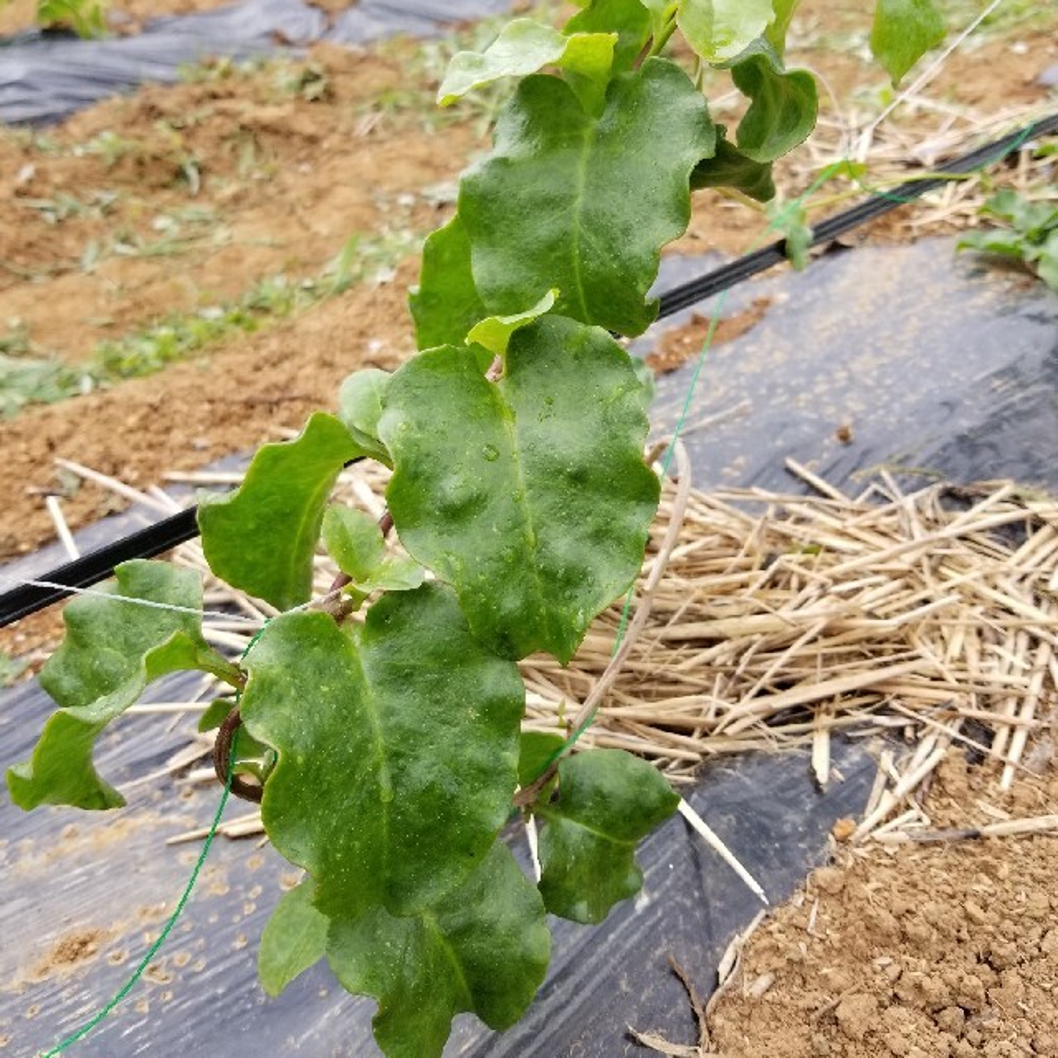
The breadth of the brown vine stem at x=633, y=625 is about 0.5 centimetres.
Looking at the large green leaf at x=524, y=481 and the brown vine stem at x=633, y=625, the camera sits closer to the large green leaf.
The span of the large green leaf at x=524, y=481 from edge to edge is 7.3 centimetres.
